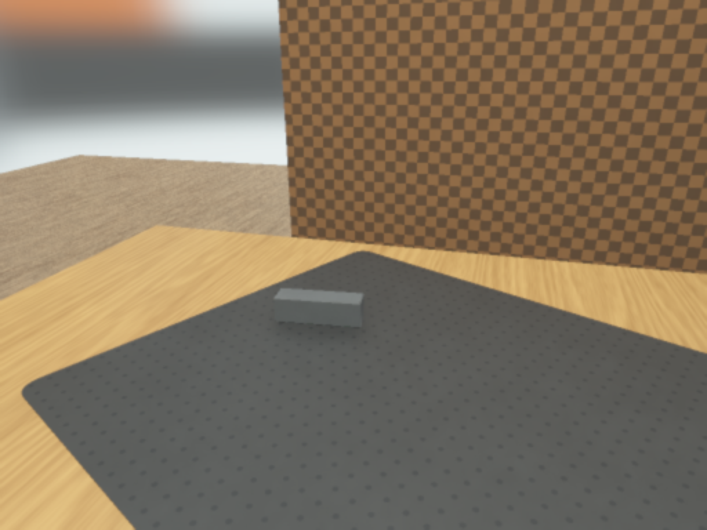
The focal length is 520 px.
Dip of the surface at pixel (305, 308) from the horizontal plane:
89°
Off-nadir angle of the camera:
68°
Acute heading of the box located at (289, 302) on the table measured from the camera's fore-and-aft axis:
80°
